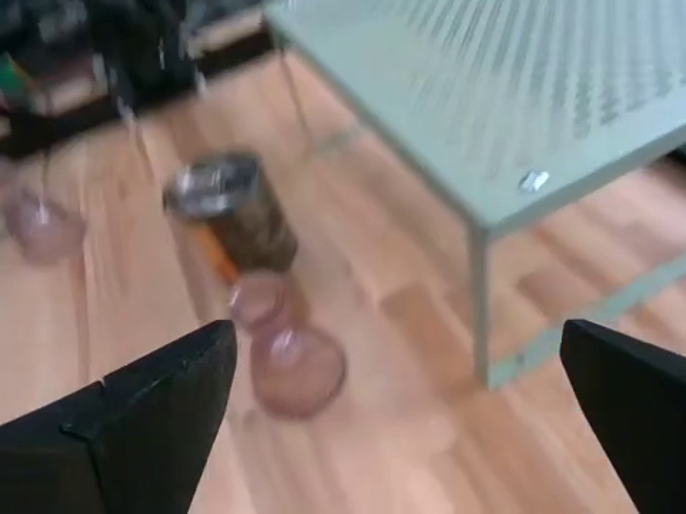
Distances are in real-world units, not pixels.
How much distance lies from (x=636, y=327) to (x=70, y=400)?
32.0 cm

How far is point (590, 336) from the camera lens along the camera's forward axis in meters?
0.093

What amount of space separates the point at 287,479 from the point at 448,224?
0.748 ft

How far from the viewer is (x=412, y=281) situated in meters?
0.356

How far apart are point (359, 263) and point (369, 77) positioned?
0.155 meters

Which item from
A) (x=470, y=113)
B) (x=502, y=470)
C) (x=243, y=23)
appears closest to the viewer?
(x=470, y=113)

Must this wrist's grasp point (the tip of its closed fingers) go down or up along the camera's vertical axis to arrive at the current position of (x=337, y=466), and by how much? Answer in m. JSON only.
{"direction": "down", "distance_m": 0.108}

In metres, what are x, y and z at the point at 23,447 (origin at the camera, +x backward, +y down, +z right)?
(-0.052, 0.021, -0.035)

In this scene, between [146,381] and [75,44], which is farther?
[75,44]

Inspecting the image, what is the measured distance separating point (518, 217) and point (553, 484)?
0.161 metres

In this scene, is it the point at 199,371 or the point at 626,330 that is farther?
the point at 626,330

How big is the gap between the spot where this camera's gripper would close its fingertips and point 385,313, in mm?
236

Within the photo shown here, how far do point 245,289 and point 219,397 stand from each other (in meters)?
0.174

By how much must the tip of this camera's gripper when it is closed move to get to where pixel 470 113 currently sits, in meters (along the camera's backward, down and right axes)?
(-0.118, -0.090, 0.048)

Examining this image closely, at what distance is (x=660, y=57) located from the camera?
22.2 cm

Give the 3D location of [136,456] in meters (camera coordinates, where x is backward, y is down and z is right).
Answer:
(-0.068, 0.029, -0.030)

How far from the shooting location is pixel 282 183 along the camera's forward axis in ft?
1.557

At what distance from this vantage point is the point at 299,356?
13.09 inches

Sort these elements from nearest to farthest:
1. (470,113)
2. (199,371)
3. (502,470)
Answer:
1. (199,371)
2. (470,113)
3. (502,470)

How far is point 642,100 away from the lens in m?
0.203

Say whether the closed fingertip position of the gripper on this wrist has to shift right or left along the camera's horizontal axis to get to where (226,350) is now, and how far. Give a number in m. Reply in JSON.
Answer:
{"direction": "left", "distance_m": 0.041}

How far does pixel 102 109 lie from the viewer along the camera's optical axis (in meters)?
0.639

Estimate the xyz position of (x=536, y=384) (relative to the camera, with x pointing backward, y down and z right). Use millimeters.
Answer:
(-282, 80, 121)

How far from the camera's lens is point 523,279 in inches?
13.15

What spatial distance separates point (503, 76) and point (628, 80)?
0.059 m

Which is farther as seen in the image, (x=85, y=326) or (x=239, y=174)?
(x=85, y=326)

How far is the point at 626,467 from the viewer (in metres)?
0.083
